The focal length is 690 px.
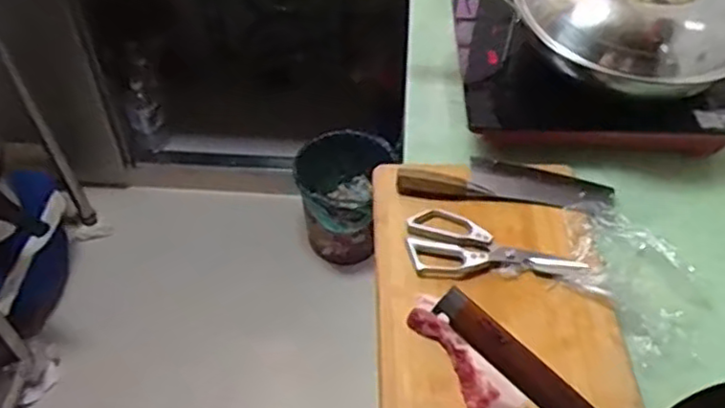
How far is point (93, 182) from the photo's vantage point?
2111 millimetres

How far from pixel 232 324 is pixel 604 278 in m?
1.581

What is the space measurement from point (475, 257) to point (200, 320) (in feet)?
4.985

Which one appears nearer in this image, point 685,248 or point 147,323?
point 685,248

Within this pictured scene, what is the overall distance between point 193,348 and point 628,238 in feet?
5.229

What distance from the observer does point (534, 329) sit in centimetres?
78.6

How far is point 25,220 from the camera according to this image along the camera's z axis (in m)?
1.519

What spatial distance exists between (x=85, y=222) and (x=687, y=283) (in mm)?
1680

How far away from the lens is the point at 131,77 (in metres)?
1.934

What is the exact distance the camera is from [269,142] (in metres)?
2.090

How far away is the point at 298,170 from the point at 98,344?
77.8 cm

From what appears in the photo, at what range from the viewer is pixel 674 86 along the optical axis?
92.2 cm

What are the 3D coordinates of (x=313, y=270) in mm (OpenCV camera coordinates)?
(-155, 210, 2173)

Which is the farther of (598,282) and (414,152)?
(414,152)

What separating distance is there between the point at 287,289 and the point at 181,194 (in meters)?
0.448

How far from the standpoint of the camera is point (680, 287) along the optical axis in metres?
0.842

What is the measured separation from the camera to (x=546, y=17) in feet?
3.370

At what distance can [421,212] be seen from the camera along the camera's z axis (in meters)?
0.895

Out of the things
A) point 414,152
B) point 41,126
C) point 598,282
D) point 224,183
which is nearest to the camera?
point 598,282

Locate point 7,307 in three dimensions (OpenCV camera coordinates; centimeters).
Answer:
(-83.0, 24.3, 161.0)

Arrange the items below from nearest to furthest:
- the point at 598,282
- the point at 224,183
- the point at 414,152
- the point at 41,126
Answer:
the point at 598,282 < the point at 414,152 < the point at 41,126 < the point at 224,183

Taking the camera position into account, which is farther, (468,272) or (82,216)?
(82,216)

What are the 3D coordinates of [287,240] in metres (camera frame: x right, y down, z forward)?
(-0.233, 0.114, 2.140)
